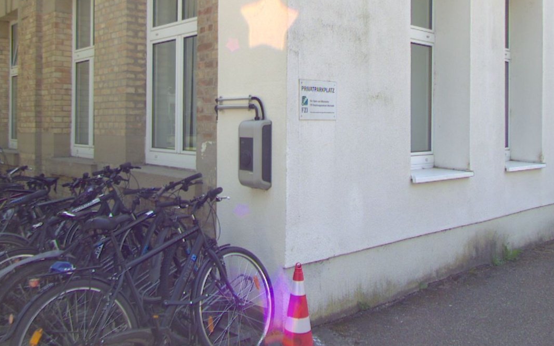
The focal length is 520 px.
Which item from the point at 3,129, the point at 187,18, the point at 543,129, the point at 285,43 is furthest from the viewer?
the point at 3,129

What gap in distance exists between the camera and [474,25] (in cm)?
553

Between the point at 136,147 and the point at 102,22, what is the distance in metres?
1.50

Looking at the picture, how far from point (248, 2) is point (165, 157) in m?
2.18

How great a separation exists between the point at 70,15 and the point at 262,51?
4464 millimetres

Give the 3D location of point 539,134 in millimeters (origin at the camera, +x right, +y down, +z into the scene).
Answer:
(3397, -500, 7062)

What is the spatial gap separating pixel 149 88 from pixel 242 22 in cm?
209

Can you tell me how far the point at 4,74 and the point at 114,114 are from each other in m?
4.79

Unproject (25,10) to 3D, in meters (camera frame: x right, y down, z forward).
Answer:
(-3.83, -2.36, 7.43)

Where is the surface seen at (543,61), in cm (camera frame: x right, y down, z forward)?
(343, -140, 693)

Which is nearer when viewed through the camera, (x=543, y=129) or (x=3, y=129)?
(x=543, y=129)

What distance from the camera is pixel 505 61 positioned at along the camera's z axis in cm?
727

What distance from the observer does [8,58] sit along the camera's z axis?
30.0 ft

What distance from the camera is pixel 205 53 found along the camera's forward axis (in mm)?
4467

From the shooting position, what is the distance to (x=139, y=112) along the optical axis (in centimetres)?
565

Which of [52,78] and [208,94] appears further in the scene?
[52,78]

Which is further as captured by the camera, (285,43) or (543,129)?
(543,129)

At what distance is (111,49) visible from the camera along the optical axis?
18.7 feet

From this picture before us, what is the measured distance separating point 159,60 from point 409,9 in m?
2.77

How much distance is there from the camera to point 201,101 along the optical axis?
455 centimetres

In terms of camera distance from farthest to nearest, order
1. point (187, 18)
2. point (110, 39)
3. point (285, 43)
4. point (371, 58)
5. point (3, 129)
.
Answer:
point (3, 129)
point (110, 39)
point (187, 18)
point (371, 58)
point (285, 43)

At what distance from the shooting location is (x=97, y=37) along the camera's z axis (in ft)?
19.4

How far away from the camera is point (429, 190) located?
16.5 ft
